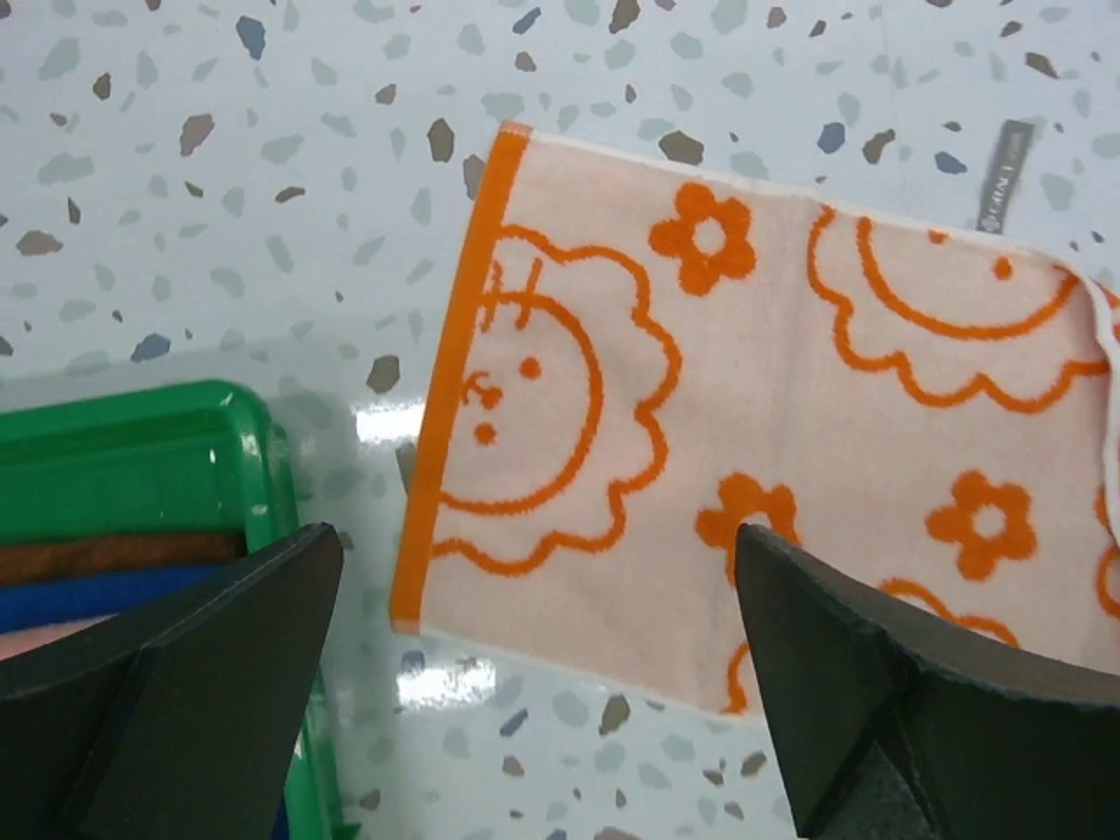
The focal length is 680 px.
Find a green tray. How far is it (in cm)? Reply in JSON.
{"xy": [181, 455], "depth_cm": 31.1}
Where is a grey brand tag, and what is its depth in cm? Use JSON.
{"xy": [1005, 170], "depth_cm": 31.9}
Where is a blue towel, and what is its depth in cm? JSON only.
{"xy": [37, 604], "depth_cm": 27.9}
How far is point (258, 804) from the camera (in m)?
0.108
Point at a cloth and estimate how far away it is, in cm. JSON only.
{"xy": [686, 354], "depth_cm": 31.6}
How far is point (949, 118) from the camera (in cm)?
31.9
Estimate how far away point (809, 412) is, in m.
0.315
